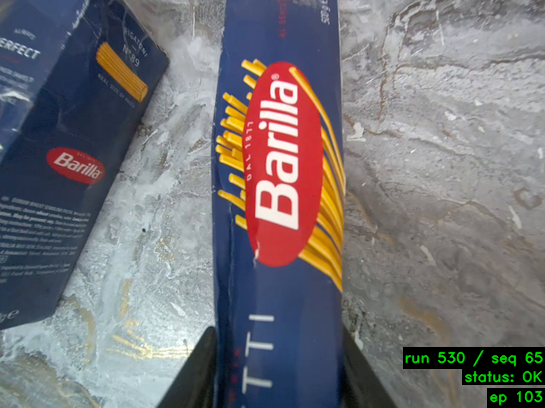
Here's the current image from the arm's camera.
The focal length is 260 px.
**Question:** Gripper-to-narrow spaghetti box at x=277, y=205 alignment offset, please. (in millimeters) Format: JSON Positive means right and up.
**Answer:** {"right_mm": 4, "up_mm": 44}

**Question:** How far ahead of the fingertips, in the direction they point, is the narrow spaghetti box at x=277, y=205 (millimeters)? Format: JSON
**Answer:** {"result_mm": 15}

